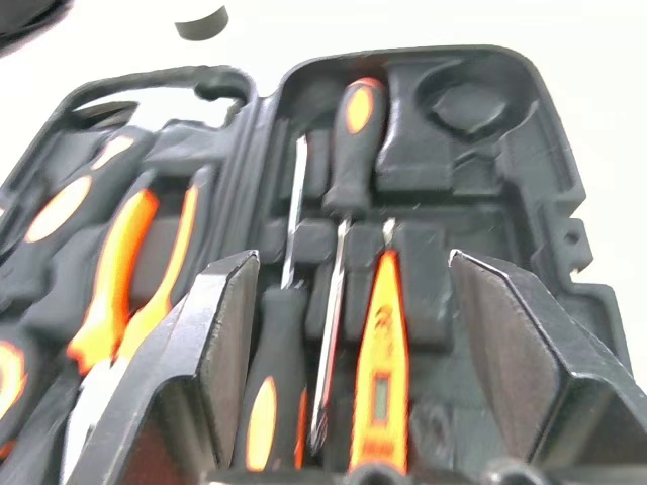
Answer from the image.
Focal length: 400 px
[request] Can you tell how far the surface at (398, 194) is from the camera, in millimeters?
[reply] 187mm
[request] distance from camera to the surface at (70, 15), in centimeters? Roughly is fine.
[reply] 38cm
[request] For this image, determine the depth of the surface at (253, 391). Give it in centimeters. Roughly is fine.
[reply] 14cm
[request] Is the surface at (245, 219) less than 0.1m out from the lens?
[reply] nope
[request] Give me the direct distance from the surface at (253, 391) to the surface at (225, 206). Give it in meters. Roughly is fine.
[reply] 0.08m
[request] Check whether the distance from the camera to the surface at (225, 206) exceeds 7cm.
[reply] yep
